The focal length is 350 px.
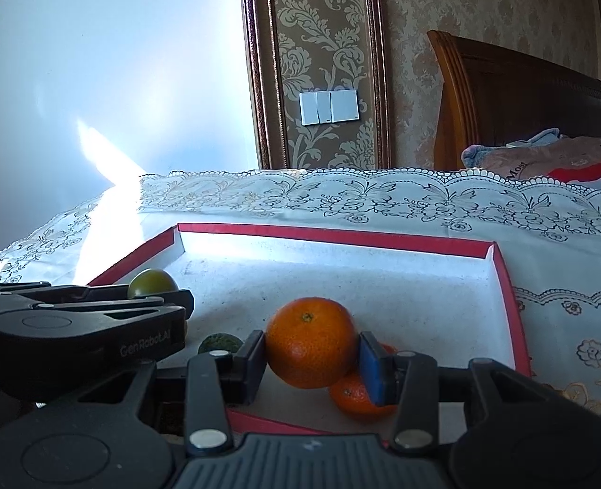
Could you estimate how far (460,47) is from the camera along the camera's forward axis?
0.995 metres

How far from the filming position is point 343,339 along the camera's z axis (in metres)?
0.128

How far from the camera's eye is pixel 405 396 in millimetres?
71

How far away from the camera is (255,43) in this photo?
0.763m

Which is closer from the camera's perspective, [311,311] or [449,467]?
[449,467]

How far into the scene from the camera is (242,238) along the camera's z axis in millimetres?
339

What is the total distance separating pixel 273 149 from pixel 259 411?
78.9cm

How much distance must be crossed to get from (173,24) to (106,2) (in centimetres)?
20.9

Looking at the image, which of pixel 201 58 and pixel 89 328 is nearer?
pixel 89 328

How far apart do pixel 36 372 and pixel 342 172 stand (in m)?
0.545

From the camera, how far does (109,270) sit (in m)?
0.286

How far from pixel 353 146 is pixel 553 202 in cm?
65.2

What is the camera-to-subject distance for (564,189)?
1.442 feet

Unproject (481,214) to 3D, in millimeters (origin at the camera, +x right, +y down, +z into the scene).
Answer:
(220, -37, 388)

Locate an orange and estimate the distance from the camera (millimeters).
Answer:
[312,348], 124 millimeters

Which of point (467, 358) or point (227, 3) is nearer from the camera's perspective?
point (467, 358)

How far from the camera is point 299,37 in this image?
80.6 cm

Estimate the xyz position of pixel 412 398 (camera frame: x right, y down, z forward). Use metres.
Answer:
(0.025, 0.034, 0.070)
